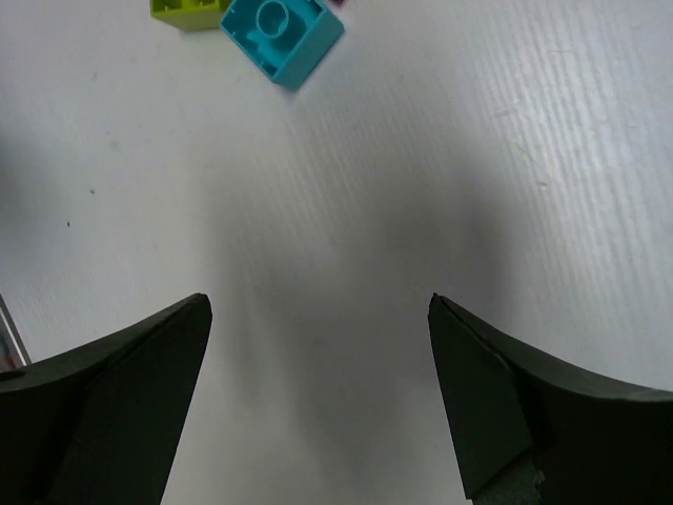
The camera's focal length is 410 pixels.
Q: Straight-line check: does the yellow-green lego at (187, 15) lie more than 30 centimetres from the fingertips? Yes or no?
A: No.
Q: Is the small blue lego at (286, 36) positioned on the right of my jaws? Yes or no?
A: No.
